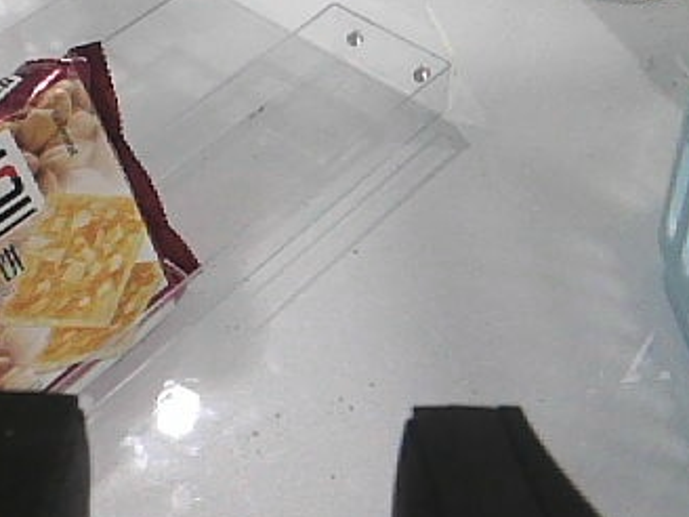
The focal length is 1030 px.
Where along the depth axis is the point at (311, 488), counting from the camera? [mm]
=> 405
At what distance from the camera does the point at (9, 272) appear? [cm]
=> 37.0
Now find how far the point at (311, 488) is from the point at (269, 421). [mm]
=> 34
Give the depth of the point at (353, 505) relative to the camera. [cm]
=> 40.2
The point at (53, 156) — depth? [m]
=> 0.369
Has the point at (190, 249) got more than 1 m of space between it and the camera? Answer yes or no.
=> No.
